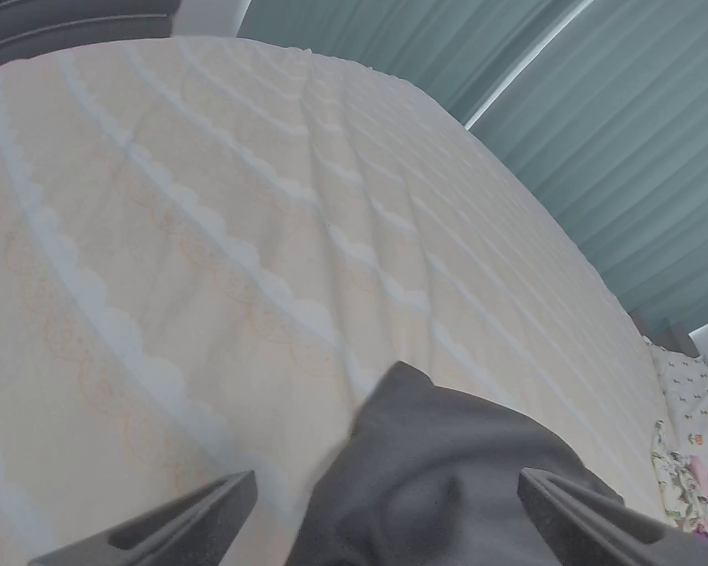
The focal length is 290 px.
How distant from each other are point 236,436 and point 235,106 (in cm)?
29.0

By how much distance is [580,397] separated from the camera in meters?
0.277

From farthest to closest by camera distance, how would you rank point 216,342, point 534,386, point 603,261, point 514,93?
point 603,261
point 514,93
point 534,386
point 216,342

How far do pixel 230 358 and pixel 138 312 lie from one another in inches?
1.87

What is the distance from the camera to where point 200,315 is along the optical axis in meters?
0.129

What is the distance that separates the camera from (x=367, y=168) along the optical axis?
1.012 feet

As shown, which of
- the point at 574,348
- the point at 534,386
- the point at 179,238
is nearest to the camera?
the point at 179,238

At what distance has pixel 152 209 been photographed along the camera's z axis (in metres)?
0.150

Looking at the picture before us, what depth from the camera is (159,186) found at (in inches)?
6.40

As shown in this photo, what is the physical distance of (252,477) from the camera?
87 mm

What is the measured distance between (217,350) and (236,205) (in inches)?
3.98

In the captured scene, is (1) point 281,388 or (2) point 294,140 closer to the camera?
(1) point 281,388

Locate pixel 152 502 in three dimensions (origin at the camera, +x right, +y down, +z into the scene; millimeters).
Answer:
(-76, 74, 73)

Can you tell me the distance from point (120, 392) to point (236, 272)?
3.22 inches

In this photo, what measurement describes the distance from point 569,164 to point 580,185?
0.390 feet

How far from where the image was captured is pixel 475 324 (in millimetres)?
238

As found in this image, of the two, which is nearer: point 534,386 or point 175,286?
point 175,286

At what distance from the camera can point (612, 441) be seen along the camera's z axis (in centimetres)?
27.0

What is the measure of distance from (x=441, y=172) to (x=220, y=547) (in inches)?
19.78

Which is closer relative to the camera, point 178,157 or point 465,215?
point 178,157

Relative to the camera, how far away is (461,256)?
301mm

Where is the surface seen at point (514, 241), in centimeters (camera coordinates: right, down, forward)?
(27.6, -8.0, 45.9)

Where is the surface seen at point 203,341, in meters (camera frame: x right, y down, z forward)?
(-0.069, 0.025, 0.122)
